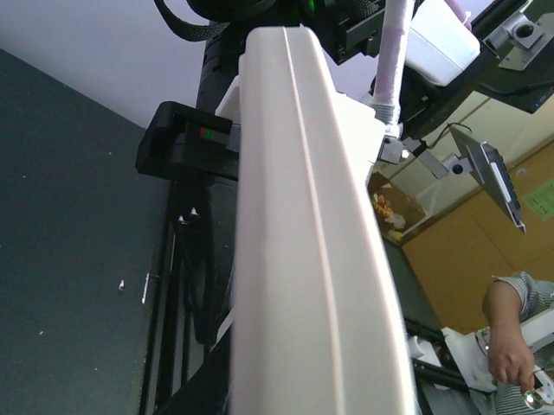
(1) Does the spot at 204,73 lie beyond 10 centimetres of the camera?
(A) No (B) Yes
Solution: B
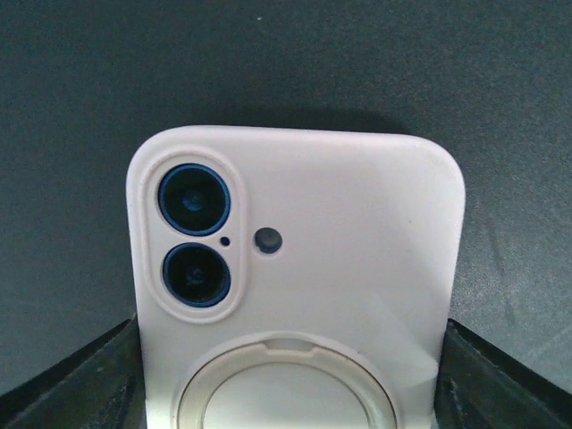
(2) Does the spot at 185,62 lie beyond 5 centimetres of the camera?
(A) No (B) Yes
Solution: B
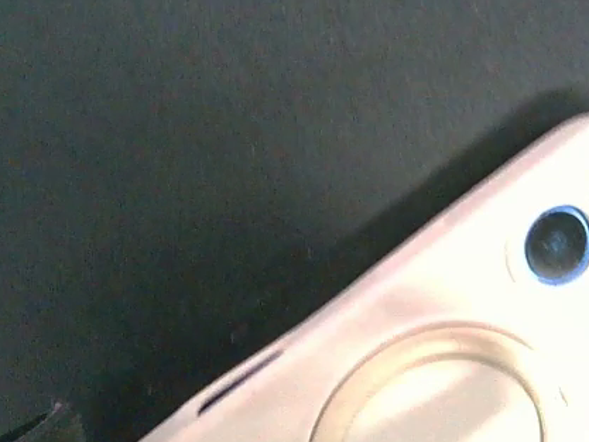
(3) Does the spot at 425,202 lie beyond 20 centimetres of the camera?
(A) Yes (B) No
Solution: B
